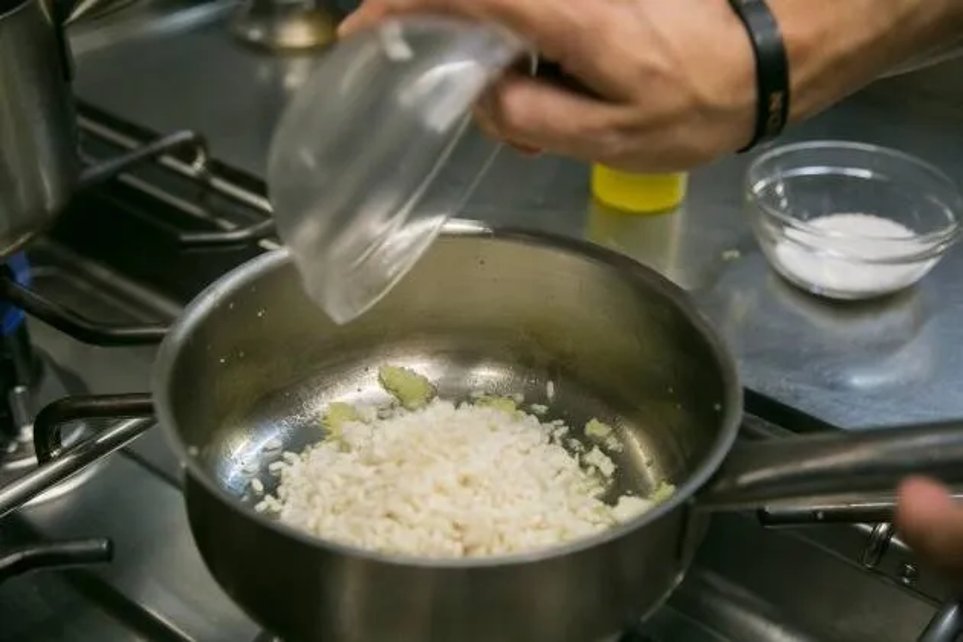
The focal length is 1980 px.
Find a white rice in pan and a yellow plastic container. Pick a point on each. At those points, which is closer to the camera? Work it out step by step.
White rice in pan: at (448, 483), depth ≈ 71.0 cm
Yellow plastic container: at (638, 190), depth ≈ 86.6 cm
Depths: 71.0 < 86.6
Closer: white rice in pan
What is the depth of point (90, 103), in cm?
95.1
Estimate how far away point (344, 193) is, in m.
0.647
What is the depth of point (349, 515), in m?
0.697
